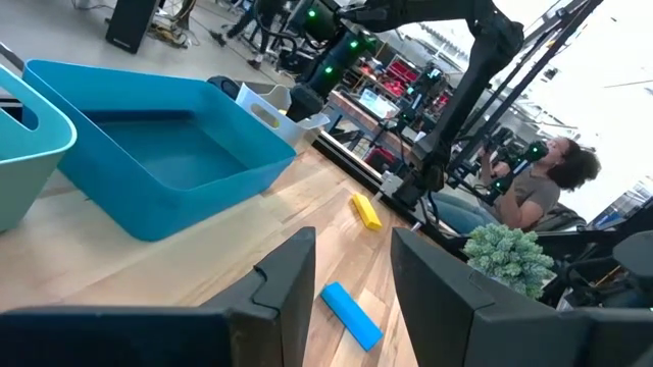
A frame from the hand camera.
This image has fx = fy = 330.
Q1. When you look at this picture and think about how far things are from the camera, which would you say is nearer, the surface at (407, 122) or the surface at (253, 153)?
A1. That's the surface at (253, 153).

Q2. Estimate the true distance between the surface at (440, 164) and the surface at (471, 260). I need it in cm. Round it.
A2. They're about 20 centimeters apart.

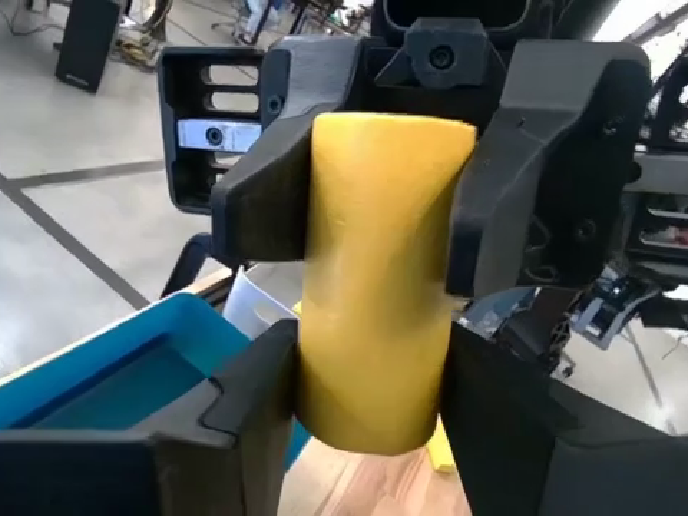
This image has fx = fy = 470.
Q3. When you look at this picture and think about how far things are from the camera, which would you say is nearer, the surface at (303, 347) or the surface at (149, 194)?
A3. That's the surface at (303, 347).

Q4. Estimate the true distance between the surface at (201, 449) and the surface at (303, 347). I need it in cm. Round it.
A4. They're about 4 centimeters apart.

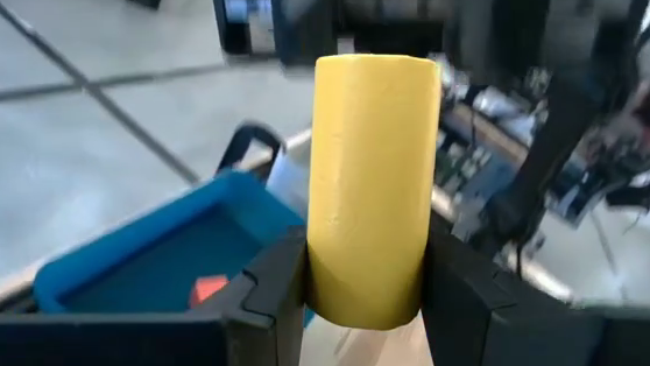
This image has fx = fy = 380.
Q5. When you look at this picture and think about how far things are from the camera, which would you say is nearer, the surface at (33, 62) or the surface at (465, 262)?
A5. That's the surface at (465, 262).

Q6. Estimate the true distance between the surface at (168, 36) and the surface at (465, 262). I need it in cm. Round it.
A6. They're about 303 centimeters apart.

